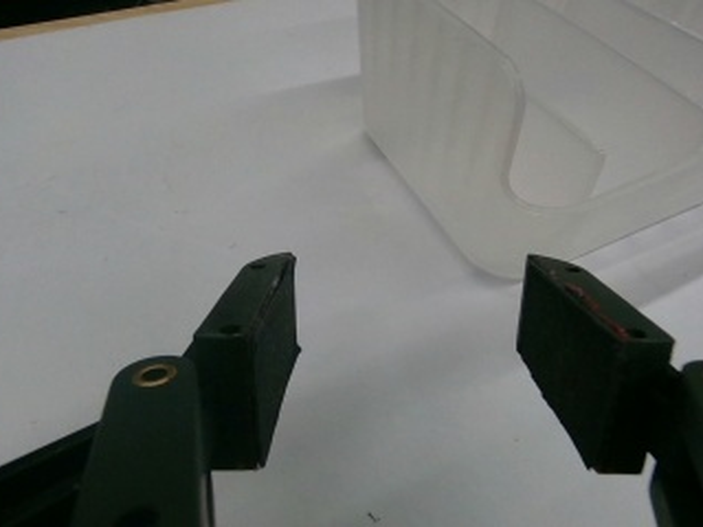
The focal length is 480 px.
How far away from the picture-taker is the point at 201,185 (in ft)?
0.814

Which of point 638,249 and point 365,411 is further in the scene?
point 638,249

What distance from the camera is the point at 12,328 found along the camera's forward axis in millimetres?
188

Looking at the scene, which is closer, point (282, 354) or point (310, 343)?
point (282, 354)

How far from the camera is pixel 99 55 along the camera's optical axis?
1.060 ft

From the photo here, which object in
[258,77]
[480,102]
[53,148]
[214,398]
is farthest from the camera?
[258,77]

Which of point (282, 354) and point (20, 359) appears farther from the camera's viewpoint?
point (20, 359)

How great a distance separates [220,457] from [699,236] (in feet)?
0.837

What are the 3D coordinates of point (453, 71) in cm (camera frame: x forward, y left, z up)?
(17.9, -3.9, 7.2)

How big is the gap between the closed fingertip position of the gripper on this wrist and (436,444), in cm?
7.8

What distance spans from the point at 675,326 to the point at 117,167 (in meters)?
0.279

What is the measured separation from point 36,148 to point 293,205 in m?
0.147

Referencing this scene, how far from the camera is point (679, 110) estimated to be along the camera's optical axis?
20.8cm

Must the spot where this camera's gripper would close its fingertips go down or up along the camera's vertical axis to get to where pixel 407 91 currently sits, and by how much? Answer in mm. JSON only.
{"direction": "up", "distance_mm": 86}

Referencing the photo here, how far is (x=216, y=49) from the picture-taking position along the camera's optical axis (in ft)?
1.098

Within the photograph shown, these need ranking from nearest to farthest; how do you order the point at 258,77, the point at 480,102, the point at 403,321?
1. the point at 480,102
2. the point at 403,321
3. the point at 258,77

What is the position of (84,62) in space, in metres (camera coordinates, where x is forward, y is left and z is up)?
(0.317, 0.176, 0.133)

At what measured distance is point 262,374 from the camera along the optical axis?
77 mm

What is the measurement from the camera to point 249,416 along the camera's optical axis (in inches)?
2.94

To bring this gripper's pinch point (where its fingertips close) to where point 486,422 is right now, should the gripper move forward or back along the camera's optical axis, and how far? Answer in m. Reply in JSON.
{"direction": "forward", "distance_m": 0.058}

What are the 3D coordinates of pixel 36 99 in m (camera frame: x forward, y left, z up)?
(0.289, 0.189, 0.098)

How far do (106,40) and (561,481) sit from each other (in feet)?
1.240

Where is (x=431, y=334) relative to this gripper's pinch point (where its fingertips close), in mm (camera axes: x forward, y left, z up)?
(80, -20, -22)

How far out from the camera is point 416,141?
0.735ft

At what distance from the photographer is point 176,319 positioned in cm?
19.5

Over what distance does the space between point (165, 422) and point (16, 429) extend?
0.142m

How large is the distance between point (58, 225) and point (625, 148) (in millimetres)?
283
